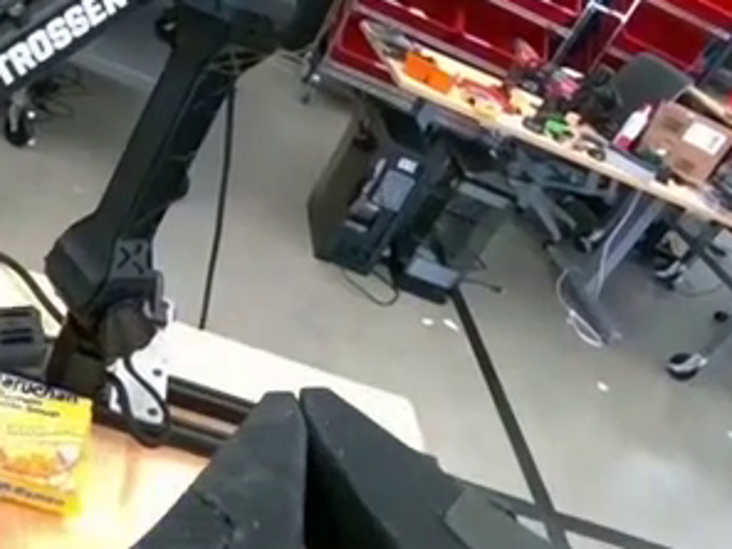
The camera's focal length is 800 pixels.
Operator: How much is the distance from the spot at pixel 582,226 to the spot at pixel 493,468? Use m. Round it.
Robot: Around 2.3 m, point to point.
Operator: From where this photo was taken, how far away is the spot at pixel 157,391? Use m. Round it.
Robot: Roughly 0.7 m.
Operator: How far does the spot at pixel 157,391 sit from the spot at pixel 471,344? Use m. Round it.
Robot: Roughly 2.5 m.
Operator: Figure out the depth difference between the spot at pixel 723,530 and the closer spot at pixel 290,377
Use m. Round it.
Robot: Roughly 2.0 m farther from the camera.
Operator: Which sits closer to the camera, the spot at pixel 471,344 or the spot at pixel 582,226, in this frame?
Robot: Looks like the spot at pixel 471,344.
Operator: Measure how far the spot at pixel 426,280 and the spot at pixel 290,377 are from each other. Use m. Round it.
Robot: Around 2.4 m.
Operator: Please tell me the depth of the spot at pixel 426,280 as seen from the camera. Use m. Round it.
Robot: Depth: 3.3 m.
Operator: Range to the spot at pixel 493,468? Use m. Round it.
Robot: Its depth is about 2.5 m.
